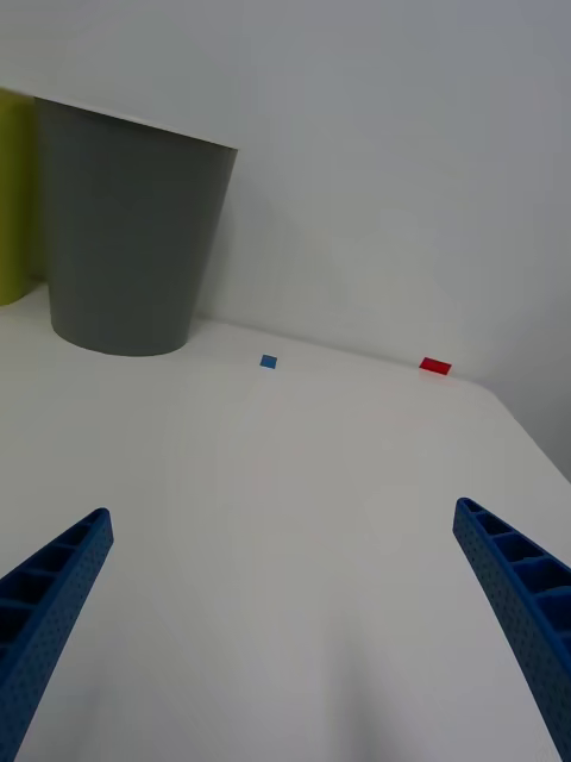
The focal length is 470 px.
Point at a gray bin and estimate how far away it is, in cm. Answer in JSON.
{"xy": [125, 232], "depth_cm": 45.4}
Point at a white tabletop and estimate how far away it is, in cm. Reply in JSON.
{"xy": [299, 500], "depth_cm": 35.7}
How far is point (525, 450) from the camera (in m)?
0.511
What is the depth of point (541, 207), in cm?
56.9
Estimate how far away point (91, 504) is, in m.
0.308
